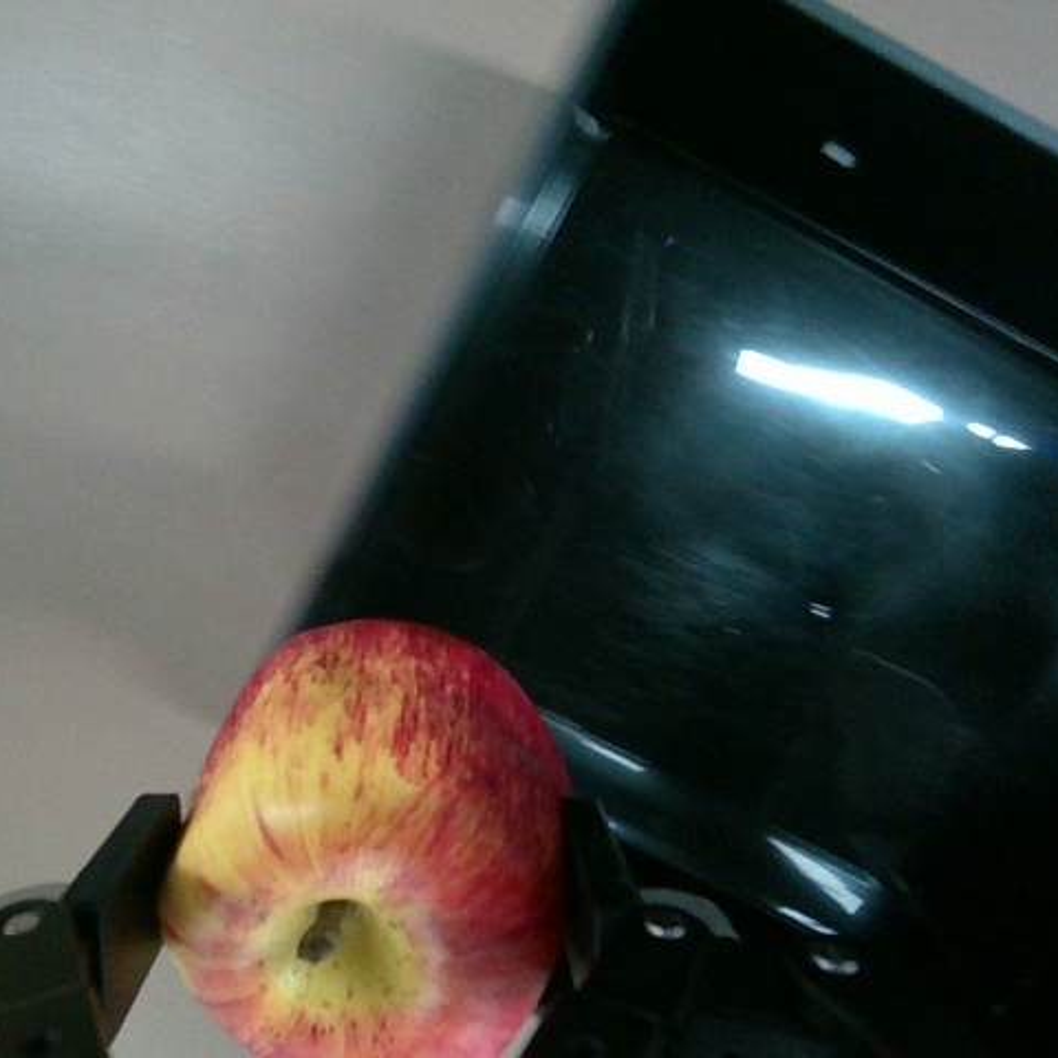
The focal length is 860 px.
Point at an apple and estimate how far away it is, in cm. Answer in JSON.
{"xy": [362, 891], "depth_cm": 12.3}
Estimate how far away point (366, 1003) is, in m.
0.129
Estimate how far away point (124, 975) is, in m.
0.126
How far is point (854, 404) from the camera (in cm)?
27.9
